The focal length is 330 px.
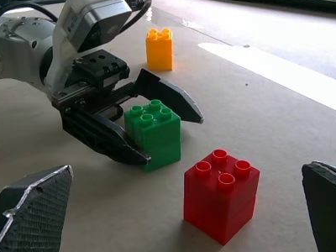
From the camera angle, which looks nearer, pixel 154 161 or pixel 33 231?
pixel 33 231

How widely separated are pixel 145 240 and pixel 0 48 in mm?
217

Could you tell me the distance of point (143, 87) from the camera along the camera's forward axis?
29.9 centimetres

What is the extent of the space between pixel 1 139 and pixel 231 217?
0.711ft

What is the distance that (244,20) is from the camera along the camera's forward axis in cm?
59.0

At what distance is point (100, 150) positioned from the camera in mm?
250

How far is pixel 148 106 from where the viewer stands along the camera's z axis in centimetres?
25.4

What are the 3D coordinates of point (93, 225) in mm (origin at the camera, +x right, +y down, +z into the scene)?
(-48, 63, 205)

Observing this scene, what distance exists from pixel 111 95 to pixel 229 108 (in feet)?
0.380

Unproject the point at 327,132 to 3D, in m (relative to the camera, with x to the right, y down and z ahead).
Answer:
(0.136, 0.006, 0.283)

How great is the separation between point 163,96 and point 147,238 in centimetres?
13.5

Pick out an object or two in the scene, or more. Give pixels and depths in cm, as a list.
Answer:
- red cube [222, 196]: 17.6 cm

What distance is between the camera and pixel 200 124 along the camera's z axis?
0.988ft

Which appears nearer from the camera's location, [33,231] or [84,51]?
[33,231]

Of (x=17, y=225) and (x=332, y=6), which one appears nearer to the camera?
(x=17, y=225)

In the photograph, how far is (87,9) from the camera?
0.737 feet

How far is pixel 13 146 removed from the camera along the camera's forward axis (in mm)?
279

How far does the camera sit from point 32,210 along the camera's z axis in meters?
0.073
